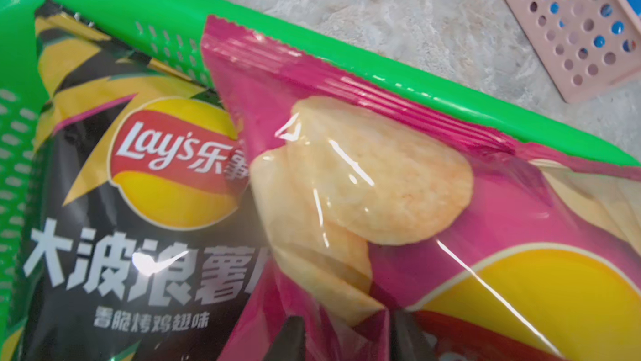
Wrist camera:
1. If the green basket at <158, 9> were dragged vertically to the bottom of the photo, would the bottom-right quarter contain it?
No
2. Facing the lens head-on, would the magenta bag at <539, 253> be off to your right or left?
Left
